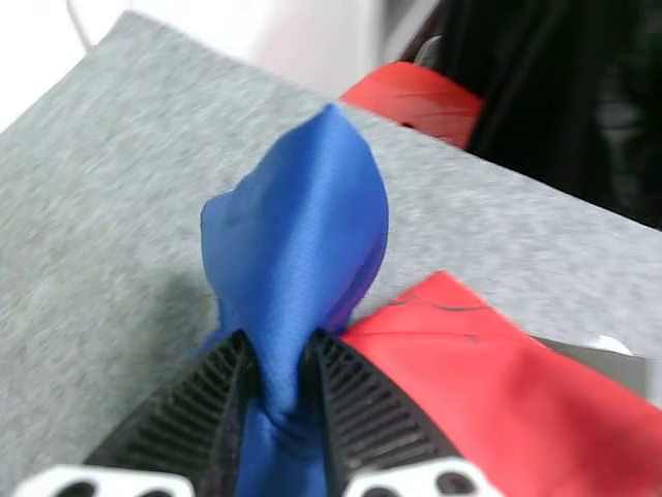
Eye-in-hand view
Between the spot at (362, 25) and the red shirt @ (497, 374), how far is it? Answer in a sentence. The segment joining the red shirt @ (497, 374) and the spot at (362, 25) has a length of 93.6cm.
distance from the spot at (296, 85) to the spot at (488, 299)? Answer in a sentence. The vector from the spot at (296, 85) to the spot at (488, 299) has a length of 26.4cm.
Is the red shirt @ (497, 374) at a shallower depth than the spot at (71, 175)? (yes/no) Yes
